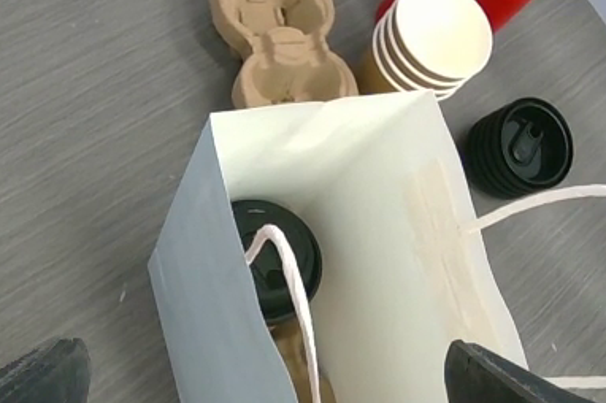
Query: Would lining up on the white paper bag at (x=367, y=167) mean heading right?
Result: Yes
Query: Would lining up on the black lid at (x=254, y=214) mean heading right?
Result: No
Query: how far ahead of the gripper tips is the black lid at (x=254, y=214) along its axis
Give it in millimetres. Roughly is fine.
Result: Roughly 211 millimetres ahead of the tips.
